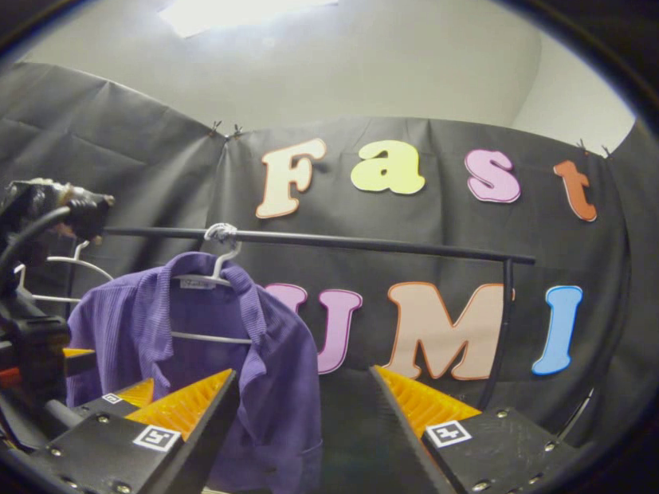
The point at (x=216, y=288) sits 336 millimeters from the camera.
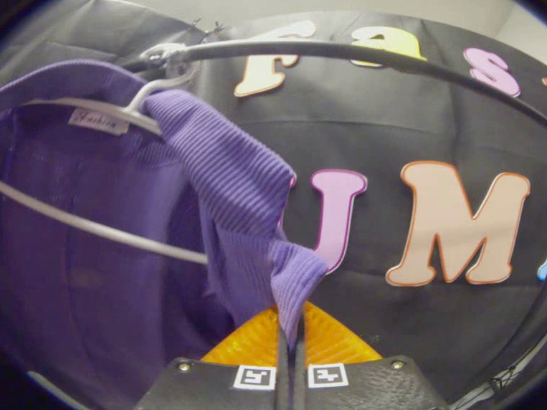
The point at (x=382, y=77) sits 466 millimeters from the camera.
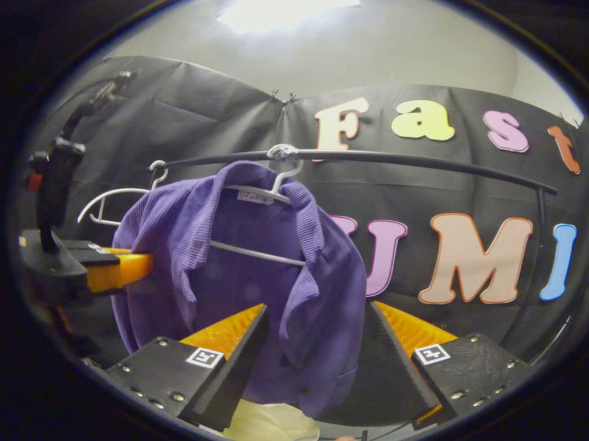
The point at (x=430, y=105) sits 531 millimeters from the camera.
